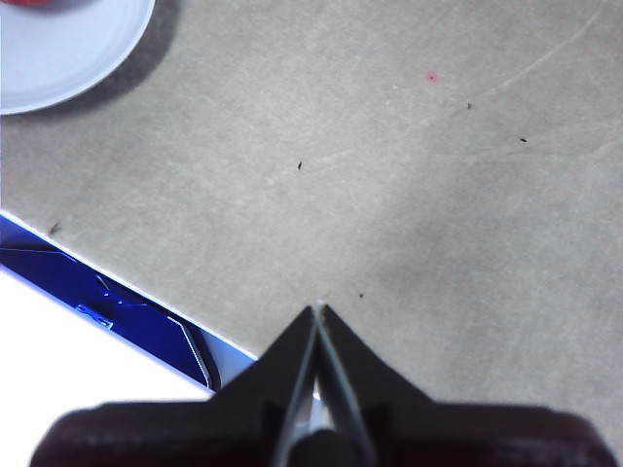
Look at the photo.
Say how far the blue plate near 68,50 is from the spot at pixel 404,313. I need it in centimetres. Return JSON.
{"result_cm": 29}
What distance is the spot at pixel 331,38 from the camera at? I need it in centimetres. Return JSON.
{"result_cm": 34}
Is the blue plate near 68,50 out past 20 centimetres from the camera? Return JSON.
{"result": true}
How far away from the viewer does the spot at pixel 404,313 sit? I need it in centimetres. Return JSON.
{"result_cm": 31}
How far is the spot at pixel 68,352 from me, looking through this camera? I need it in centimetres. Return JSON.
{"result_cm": 32}
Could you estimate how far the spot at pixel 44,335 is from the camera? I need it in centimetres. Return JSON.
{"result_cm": 31}
